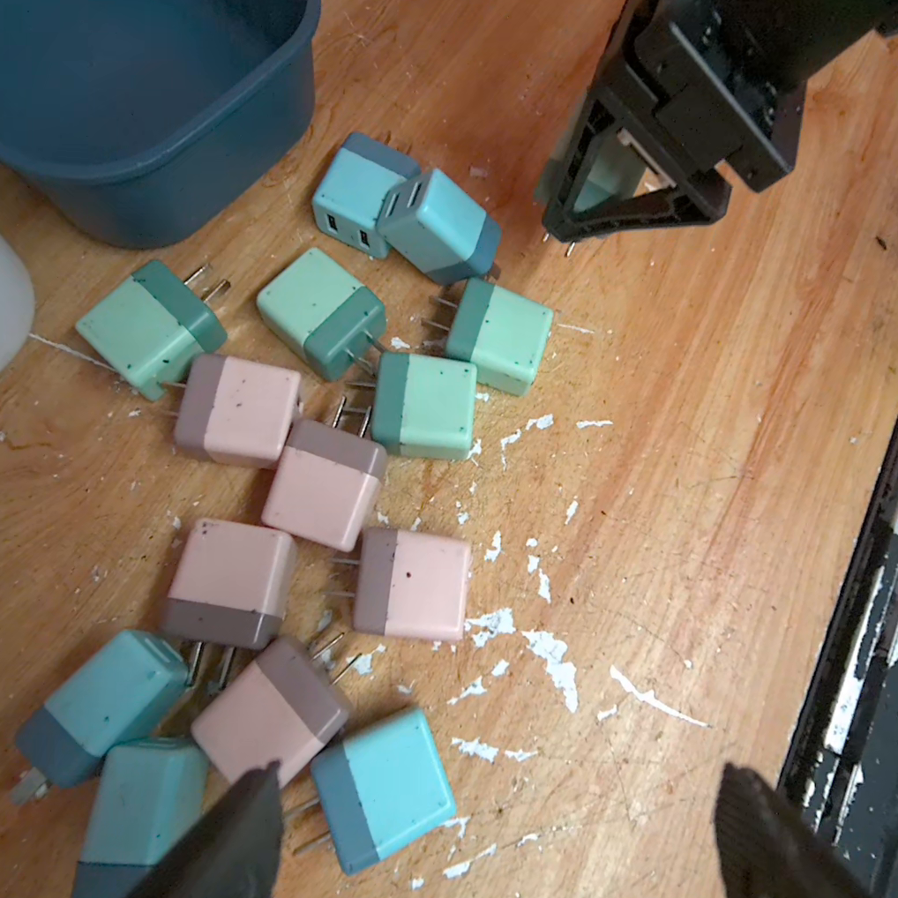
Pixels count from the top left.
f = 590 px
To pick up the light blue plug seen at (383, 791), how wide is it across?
The true width of the light blue plug seen at (383, 791) is 4.5 cm.
